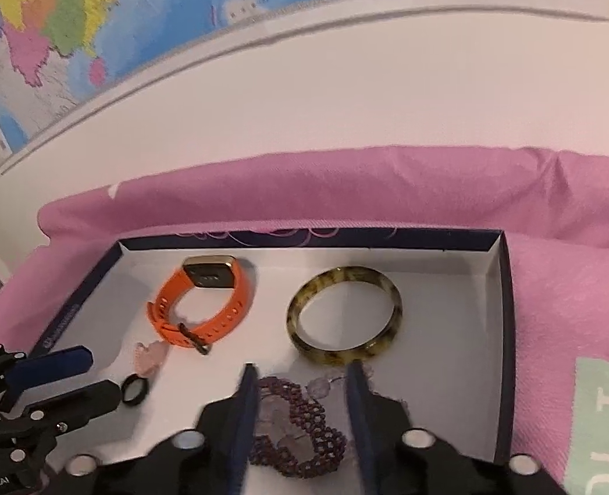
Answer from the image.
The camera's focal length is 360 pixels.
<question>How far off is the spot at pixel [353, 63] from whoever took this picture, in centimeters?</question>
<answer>about 21.7 cm</answer>
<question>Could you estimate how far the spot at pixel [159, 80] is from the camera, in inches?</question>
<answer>about 11.0 in</answer>
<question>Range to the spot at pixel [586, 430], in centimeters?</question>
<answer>about 9.9 cm</answer>
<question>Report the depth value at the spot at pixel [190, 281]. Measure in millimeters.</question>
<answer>about 240 mm</answer>
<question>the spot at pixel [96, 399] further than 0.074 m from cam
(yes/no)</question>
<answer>yes</answer>
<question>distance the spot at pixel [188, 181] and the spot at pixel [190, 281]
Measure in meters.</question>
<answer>about 0.127 m</answer>
